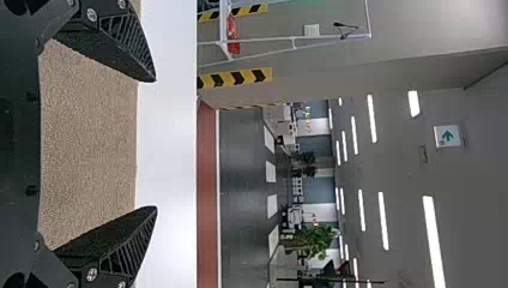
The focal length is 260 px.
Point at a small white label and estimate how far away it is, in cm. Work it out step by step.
Pixel: (447, 133)
Opposite edges: (446, 126), (448, 146)
Size in the image = √((448 − 446)² + (146 − 126)²) = 20 px
True size ≈ 21.7 cm
Distance = focal length × true size ÷ size in the image = 260 × 21.7 ÷ 20 = 282.1 cm
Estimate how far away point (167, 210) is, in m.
0.451
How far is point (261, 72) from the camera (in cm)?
226.5
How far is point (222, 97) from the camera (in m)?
2.705
